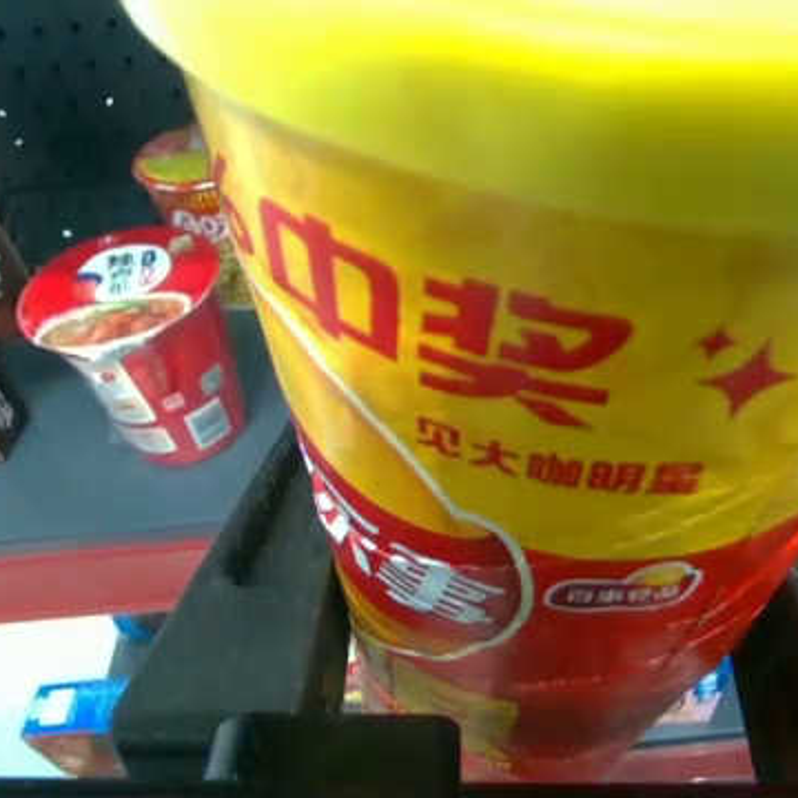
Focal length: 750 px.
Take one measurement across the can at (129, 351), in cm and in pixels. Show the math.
Actual span ≈ 11.8 cm
Endpoints: (108, 235), (149, 460)
Span in the image = √((149 - 108)² + (460 - 235)²) = 229 px
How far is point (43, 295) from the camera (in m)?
0.36
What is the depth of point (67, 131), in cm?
51.0
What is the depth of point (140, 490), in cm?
40.1
